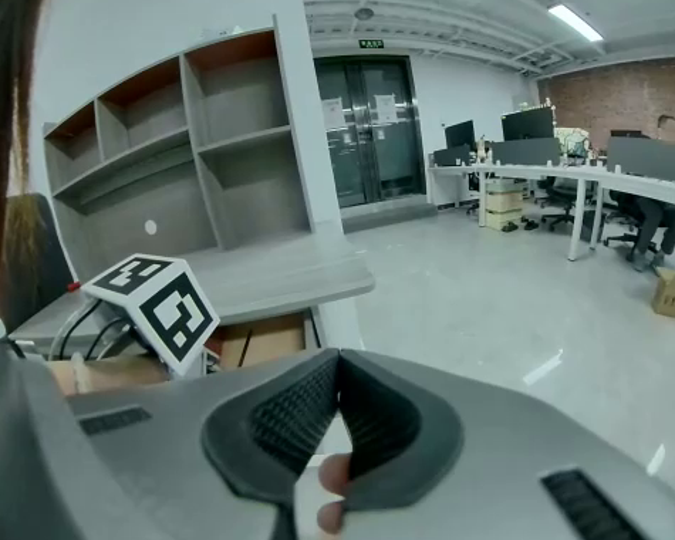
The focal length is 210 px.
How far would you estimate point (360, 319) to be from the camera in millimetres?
1314

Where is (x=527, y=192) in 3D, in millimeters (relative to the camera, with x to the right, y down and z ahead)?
(3718, -1425, 3109)

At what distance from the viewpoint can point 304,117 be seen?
521mm

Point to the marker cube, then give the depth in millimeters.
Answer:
(158, 300), 125 millimeters

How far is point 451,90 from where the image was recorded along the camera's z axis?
8.064 ft

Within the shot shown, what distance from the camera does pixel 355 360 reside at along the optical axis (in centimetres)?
9.9

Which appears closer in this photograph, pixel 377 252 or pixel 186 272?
pixel 186 272

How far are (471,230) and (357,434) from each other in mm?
2691

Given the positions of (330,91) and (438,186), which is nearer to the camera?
(330,91)

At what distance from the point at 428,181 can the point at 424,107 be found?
46.78 inches

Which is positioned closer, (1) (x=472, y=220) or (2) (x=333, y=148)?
(1) (x=472, y=220)

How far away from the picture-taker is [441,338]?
1.03 meters

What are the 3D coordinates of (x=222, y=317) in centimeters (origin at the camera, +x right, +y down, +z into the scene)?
(-14.7, 6.3, 25.6)

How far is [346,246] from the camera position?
0.41m

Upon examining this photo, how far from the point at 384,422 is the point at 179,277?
6.53 inches

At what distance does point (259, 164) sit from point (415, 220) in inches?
110.83

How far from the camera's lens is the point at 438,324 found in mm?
1119

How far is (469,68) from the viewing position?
7.486 ft
